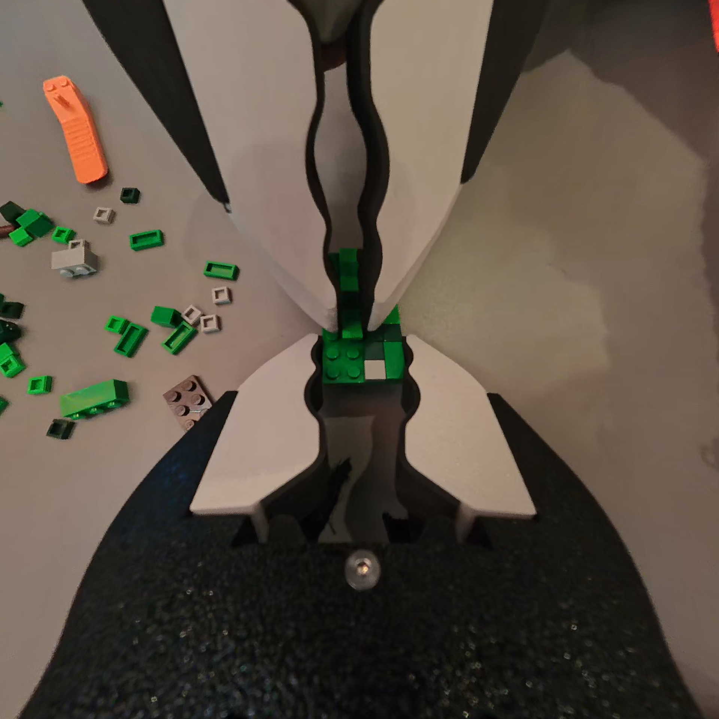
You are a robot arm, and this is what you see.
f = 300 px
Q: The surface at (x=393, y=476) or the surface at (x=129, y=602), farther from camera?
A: the surface at (x=393, y=476)
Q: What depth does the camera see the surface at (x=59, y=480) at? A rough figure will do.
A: ~13 centimeters
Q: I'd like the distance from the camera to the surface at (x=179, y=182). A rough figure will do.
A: ~17 centimeters
